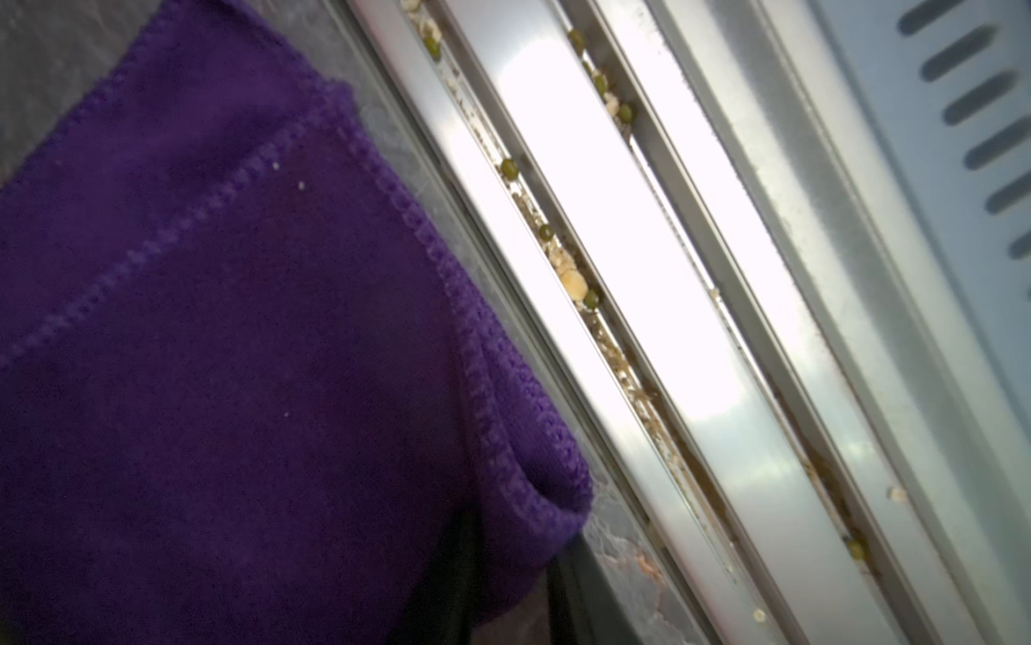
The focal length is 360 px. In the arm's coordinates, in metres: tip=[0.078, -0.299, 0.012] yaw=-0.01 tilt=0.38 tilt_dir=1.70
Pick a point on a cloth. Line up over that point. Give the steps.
Cloth: at (220, 211)
Where the gripper would land: (513, 510)
Gap right in the image ≈ -0.069 m
Gap up in the image ≈ 0.075 m
Image right, in the arm's axes = (cos(yaw), sin(yaw)) = (cos(-0.01), sin(-0.01)) = (1.000, -0.010)
Image up, in the arm's axes = (-sin(yaw), cos(yaw)) = (0.010, 1.000)
Move = gap right × image right + gap up × image up = -0.069 × (1.000, -0.010) + 0.075 × (0.010, 1.000) = (-0.068, 0.076) m
New position = tip + move = (0.078, -0.299) + (-0.068, 0.076) = (0.010, -0.223) m
Length of the move = √((-0.068)² + 0.076²) = 0.102 m
Lined up before the move (within 0.02 m)? 0.102 ≥ 0.02, so no
